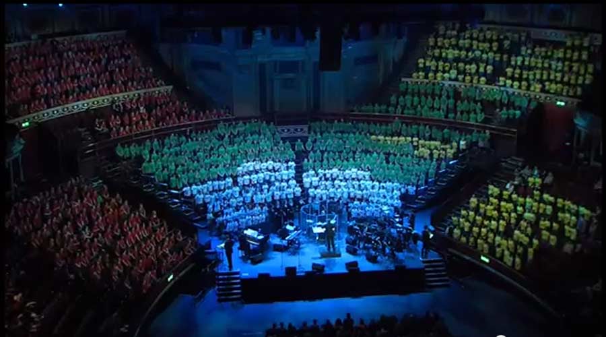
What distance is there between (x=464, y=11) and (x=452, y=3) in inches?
228

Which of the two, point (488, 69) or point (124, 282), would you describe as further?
point (488, 69)

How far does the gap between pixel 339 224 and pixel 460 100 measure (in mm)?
7411

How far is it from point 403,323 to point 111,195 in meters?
9.86

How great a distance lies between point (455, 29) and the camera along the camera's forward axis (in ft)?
92.8

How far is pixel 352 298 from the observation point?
2036 cm

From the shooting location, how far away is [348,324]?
56.7ft

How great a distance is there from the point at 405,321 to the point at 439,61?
13491mm

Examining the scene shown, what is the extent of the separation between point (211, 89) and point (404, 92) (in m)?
7.27

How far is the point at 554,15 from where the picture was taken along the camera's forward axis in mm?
25938

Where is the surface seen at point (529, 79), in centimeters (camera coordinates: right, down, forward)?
(769, -301, 2573)

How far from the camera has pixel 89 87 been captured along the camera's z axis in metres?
25.3

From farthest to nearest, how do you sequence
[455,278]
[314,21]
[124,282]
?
[455,278], [124,282], [314,21]

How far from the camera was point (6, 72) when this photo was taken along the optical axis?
884 inches

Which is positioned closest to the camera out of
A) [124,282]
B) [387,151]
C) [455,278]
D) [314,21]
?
[314,21]

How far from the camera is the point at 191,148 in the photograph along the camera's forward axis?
2442 centimetres

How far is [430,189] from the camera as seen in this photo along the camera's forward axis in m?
23.7

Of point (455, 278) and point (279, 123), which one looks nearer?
point (455, 278)

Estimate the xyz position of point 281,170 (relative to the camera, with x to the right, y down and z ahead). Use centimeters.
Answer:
(-67, 5, 2384)

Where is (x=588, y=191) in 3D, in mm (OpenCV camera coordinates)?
(8052, 656, 21406)

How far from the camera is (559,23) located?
25.8m

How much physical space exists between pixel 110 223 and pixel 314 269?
5.48 metres

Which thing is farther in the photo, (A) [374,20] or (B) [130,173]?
(B) [130,173]
